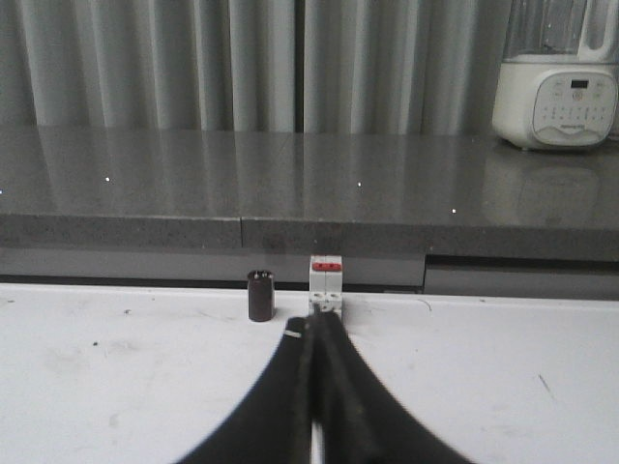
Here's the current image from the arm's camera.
Compared with point (261, 441), point (125, 104) is farther from the lens by 1114 mm.
Point (114, 53) has a depth from the camera of 1131 mm.
Relative to the camera, point (351, 385) sits at a depth of 81 mm.
In this photo, of point (77, 443) and point (261, 74), the one closer to the camera is point (77, 443).
The camera sees point (507, 391) at a depth of 428 mm.
The actual distance between point (351, 385) and point (261, 74) is close to 1137 mm.
